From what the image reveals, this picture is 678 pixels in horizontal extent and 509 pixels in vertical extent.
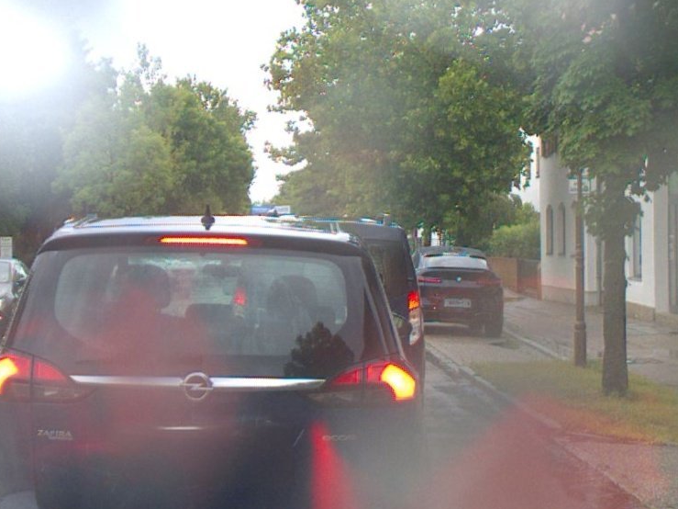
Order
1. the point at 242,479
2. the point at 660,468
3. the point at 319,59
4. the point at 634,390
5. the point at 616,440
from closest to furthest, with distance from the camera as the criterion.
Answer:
the point at 242,479, the point at 660,468, the point at 616,440, the point at 634,390, the point at 319,59

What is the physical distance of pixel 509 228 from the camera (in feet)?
201

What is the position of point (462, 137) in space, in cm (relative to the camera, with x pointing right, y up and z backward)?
(327, 295, -3917)

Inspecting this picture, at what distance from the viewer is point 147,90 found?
2399 inches

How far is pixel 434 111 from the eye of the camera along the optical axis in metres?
39.0

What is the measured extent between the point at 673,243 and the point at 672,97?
1736 cm

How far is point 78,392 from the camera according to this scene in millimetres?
5307

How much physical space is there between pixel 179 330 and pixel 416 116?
111 feet

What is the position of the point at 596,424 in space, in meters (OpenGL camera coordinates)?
(2.24, -1.41, -12.87)

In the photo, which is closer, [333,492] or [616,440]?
[333,492]

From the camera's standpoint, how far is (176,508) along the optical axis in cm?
523

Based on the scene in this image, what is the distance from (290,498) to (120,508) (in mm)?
601

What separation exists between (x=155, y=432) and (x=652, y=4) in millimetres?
11336

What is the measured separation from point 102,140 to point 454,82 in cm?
2496

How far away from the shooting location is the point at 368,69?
41.2 m

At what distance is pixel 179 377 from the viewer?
526 centimetres

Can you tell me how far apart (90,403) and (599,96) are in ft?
30.1

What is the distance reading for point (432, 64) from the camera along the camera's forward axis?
43.5 metres

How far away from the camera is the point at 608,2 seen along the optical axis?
13353 millimetres

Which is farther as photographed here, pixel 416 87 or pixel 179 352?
pixel 416 87

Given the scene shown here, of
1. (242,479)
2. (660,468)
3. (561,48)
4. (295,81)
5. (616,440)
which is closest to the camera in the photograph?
(242,479)

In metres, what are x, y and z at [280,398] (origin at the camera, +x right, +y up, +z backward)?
(-0.21, -0.49, -5.30)

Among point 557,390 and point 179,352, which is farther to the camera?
point 557,390
